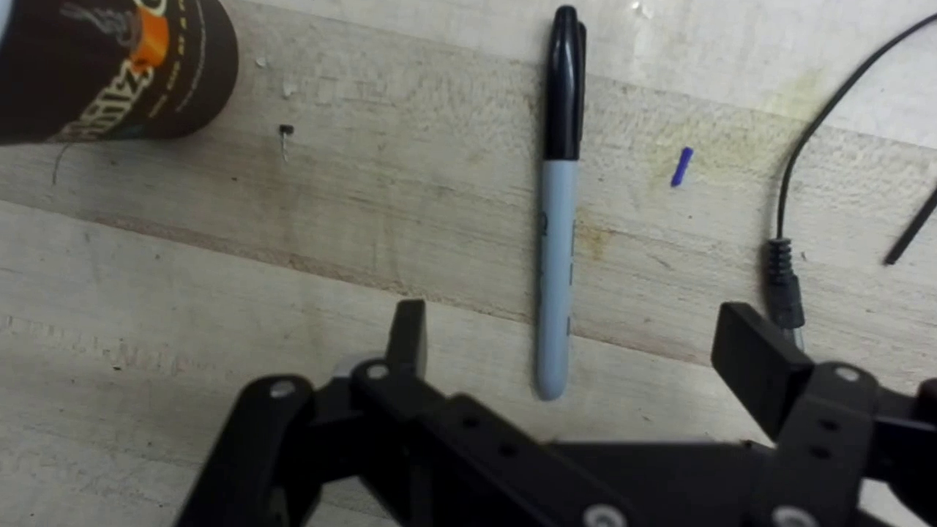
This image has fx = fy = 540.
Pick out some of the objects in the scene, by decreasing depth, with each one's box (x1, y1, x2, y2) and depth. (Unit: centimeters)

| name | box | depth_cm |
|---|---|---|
| black cable with connector | [766, 13, 937, 350] | 18.8 |
| black plastic stick | [885, 189, 937, 265] | 18.6 |
| gray and black marker | [536, 6, 586, 400] | 17.9 |
| brown paper cup | [0, 0, 238, 144] | 11.7 |

